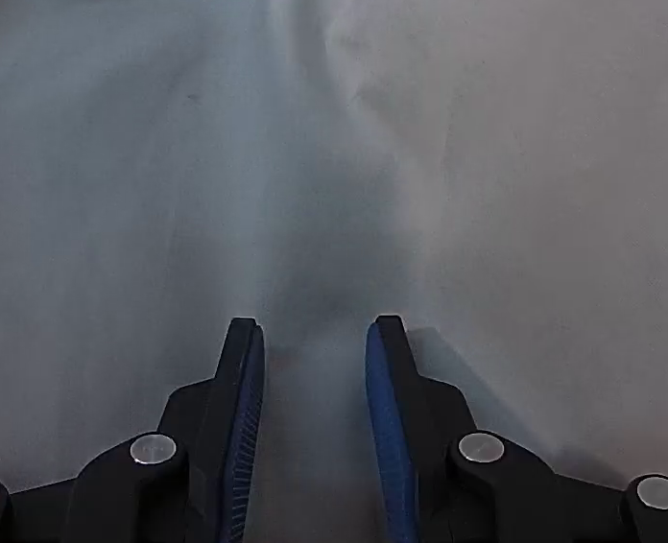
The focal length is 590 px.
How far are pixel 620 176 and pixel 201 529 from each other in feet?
0.28

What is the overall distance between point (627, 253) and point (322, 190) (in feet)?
0.22

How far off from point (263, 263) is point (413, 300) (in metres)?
0.04

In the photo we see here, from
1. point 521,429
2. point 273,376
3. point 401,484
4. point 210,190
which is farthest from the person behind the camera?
point 210,190

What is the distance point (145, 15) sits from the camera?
16.9cm

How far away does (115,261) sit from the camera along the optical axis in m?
0.14

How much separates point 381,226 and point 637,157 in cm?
5.4

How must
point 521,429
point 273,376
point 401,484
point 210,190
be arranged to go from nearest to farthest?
point 401,484 < point 521,429 < point 273,376 < point 210,190

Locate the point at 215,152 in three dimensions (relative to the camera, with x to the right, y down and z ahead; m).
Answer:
(-0.030, -0.030, 0.146)

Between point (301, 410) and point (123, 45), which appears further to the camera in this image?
point (123, 45)

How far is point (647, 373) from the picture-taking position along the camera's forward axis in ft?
0.29

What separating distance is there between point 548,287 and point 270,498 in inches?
2.64

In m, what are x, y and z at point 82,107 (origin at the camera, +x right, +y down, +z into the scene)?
(-0.071, -0.045, 0.152)

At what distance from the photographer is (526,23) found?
4.32 inches

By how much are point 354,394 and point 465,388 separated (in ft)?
0.07

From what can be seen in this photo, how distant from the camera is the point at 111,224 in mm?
141

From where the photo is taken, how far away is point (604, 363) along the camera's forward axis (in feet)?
0.31

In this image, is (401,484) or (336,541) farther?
(336,541)

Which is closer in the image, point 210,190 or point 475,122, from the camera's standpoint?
point 475,122

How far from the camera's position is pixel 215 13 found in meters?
0.17

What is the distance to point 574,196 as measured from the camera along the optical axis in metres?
0.10

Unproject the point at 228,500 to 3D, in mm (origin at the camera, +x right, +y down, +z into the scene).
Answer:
(-14, 31, 74)

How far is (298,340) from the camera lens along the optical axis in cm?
12.2
